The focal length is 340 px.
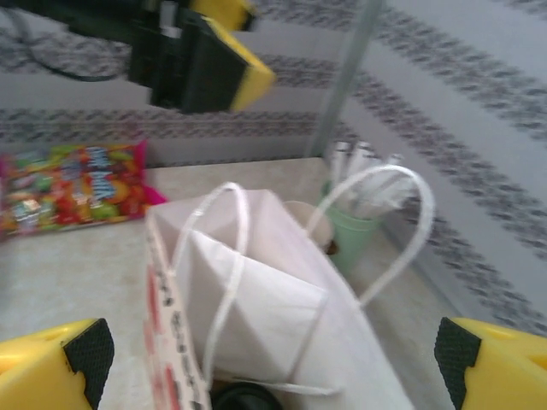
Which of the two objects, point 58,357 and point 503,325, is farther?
point 503,325

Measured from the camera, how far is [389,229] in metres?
0.762

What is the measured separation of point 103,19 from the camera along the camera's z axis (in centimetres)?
21.7

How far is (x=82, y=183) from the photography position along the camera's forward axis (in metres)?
0.554

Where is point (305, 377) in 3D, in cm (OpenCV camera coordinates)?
(3.0, 15.8, 31.2)

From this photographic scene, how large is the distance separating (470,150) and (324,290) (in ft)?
1.510

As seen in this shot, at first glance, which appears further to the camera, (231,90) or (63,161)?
(63,161)

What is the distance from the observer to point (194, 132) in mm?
762

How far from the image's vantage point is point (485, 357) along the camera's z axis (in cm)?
7.4

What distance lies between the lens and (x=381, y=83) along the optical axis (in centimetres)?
73.7

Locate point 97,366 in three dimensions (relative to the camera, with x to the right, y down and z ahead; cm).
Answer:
(-4.6, 4.1, 8.7)

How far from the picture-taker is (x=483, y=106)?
555 millimetres

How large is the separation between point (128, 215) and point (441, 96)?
1.970ft

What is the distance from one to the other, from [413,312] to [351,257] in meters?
0.160

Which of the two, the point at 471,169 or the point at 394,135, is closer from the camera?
the point at 471,169

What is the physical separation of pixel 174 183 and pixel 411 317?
1.696 feet

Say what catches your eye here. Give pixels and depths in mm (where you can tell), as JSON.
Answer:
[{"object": "round black lid", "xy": [244, 398]}, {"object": "white paper bag", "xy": [274, 308], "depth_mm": 297}]

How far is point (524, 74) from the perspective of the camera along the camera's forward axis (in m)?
0.499
